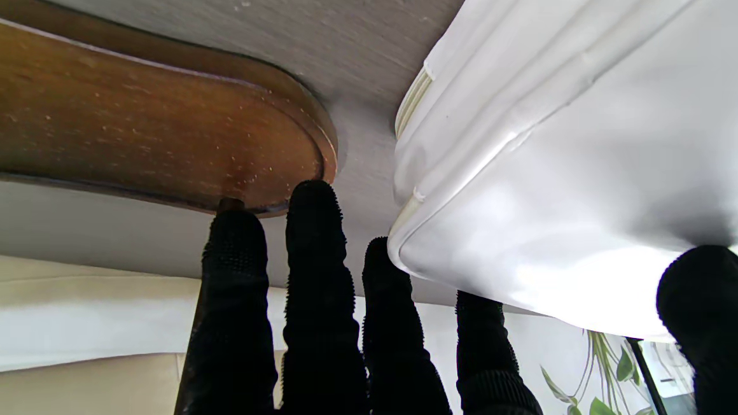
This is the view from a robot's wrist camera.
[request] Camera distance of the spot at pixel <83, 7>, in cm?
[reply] around 12.8 cm
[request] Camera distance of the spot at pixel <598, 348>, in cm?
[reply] around 81.1 cm
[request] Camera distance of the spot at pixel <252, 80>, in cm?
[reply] around 14.8 cm
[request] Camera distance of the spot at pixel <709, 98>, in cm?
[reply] around 5.8 cm
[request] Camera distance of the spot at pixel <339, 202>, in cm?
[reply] around 25.6 cm
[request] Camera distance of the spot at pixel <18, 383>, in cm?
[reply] around 28.3 cm
